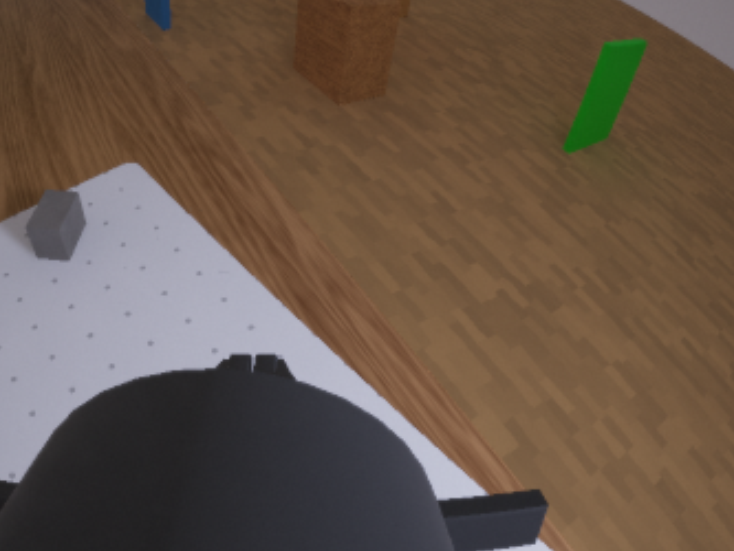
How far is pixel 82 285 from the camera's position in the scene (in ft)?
1.299

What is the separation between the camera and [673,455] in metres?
1.129

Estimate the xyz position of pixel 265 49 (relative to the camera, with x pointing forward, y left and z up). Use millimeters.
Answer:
(2108, 410, 953)

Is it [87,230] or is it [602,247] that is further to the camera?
[602,247]

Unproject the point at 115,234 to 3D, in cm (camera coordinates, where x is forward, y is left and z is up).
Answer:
(43.8, 22.0, 3.5)

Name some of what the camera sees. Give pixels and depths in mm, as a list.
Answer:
- block [56, 225]: 383 mm

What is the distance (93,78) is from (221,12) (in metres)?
2.044

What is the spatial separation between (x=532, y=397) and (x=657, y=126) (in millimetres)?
1776

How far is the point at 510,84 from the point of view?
2.230 m

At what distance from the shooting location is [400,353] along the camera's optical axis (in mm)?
410

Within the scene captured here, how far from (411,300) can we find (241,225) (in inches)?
34.61

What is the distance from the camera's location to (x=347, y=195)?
60.70 inches

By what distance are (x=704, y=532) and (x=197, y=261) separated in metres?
1.253

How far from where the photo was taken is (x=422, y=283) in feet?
4.466

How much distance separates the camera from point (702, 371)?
131.6 cm

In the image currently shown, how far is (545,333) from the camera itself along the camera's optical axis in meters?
1.317
